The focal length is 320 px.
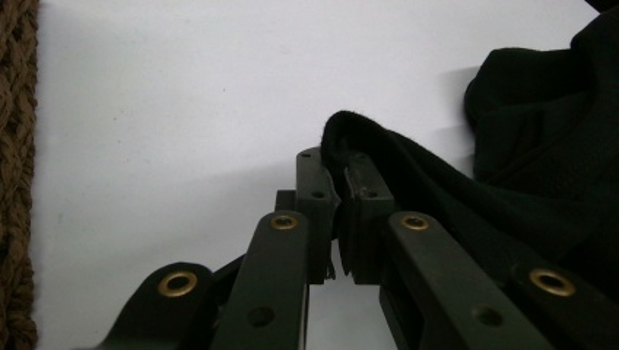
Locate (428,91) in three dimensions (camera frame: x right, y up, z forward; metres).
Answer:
(0.084, 0.059, 0.223)

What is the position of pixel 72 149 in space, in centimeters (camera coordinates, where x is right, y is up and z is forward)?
(-10.5, 1.1, 13.9)

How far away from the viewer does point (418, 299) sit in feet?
0.198

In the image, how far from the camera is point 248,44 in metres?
0.203

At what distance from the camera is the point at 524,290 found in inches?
2.26

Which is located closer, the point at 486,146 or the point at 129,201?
the point at 129,201

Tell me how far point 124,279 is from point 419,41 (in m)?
0.255

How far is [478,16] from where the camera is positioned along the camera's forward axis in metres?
0.301

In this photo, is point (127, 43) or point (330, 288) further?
point (127, 43)

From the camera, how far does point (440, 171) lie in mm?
118

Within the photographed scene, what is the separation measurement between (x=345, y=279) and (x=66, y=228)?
0.377 ft

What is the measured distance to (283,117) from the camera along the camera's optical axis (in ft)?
0.586

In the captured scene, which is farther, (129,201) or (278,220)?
(129,201)

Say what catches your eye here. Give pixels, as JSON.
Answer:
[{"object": "cloth", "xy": [511, 168]}]

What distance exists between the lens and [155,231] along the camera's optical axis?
5.15 inches

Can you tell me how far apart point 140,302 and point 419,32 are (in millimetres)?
276

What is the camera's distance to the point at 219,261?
0.429 feet

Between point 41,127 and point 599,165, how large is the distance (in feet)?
0.821
